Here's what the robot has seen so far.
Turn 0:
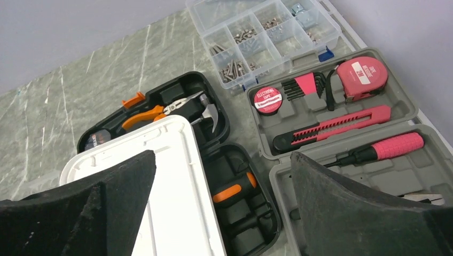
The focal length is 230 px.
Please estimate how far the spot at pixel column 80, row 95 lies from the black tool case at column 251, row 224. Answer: 449mm
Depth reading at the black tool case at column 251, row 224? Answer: 283mm
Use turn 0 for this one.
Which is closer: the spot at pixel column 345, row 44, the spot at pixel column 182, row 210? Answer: The spot at pixel column 182, row 210
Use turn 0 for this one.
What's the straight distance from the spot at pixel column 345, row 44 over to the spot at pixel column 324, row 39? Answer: 45mm
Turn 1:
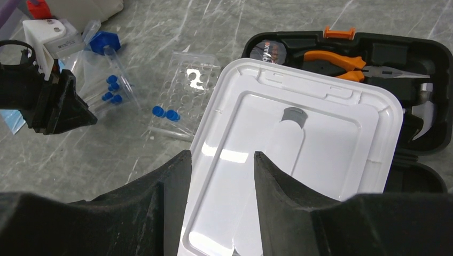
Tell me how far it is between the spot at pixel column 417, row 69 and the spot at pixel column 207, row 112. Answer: 272mm
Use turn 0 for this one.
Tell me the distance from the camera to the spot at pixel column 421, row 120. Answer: 308mm
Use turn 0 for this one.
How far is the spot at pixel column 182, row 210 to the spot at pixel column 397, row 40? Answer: 386mm
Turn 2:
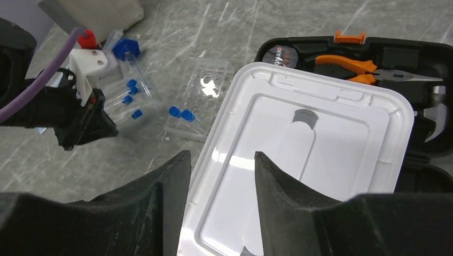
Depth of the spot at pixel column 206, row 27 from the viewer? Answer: 449mm
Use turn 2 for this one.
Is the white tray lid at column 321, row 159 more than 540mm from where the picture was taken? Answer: No
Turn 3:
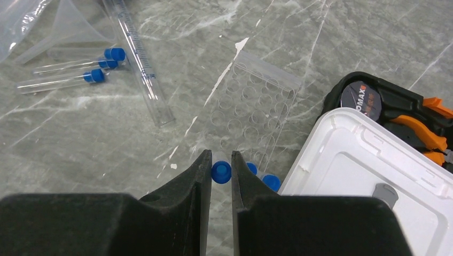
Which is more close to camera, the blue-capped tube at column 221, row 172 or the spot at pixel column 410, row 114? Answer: The blue-capped tube at column 221, row 172
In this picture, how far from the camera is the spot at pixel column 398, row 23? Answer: 318mm
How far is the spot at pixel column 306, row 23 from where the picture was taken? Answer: 297mm
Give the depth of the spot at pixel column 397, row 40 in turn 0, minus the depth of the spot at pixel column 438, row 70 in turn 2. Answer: 51mm
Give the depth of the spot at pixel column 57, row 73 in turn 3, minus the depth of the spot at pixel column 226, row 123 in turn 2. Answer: -80mm
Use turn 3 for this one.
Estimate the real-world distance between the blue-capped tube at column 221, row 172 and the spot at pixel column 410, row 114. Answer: 268mm
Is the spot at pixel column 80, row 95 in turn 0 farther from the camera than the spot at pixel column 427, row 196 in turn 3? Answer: Yes
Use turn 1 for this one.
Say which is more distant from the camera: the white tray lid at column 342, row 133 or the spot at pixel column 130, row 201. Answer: The white tray lid at column 342, row 133
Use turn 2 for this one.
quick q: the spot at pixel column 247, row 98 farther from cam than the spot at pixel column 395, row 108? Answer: Yes
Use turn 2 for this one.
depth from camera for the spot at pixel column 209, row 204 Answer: 303mm
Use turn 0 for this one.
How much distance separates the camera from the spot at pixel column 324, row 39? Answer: 355mm
